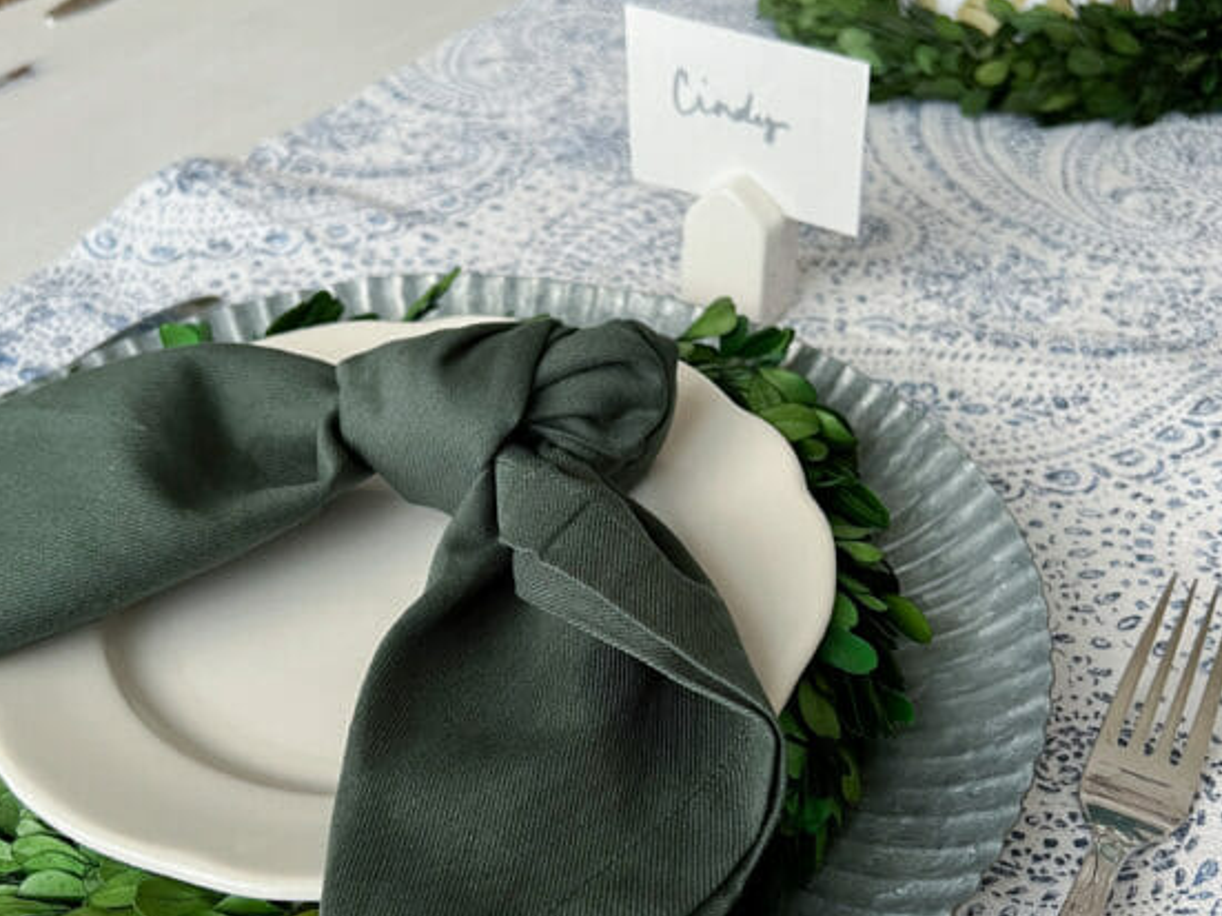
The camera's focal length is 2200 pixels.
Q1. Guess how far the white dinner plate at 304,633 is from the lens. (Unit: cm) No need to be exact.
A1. It's about 54 cm away.

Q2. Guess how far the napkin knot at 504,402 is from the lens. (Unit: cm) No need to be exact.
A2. It's about 53 cm away.

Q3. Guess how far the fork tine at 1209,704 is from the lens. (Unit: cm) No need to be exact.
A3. It's about 55 cm away.

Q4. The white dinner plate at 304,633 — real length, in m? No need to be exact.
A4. Approximately 0.20 m.

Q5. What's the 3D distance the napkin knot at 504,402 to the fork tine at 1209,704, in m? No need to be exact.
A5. It's about 0.19 m.

